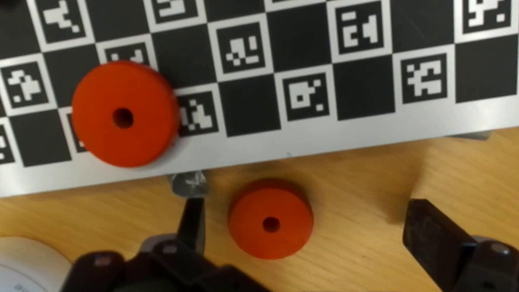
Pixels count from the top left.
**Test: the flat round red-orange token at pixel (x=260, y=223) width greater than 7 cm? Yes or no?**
no

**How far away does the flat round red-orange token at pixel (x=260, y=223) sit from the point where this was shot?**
16 cm

